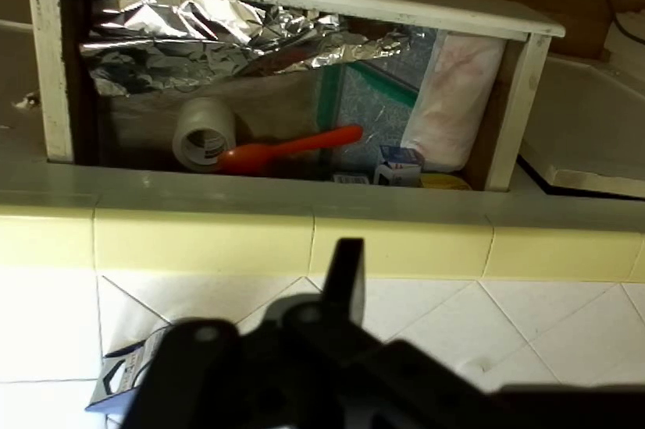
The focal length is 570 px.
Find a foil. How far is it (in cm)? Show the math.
Position in the image: (179, 40)
Endpoints: (79, 48), (403, 28)
Size in the image = √((403 - 79)² + (48 - 28)²) = 325 px
Actual size ≈ 28.5 cm
Distance = focal length × actual size / size in the image = 570 × 28.5 / 325 = 50.0 cm
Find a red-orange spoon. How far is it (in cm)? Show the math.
Position in the image: (245, 161)
Endpoints: (221, 165), (358, 140)
Size in the image = √((358 - 221)² + (165 - 140)²) = 139 px
Actual size ≈ 14.9 cm
Distance = focal length × actual size / size in the image = 570 × 14.9 / 139 = 61.1 cm
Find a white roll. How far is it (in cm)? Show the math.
Position in the image: (204, 129)
Endpoints: (174, 134), (234, 134)
Size in the image = 234 - 174 = 60 px
Actual size ≈ 5.5 cm
Distance = focal length × actual size / size in the image = 570 × 5.5 / 60 = 52.2 cm
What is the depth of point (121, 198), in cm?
43.1
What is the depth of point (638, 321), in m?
0.614
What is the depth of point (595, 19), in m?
1.365
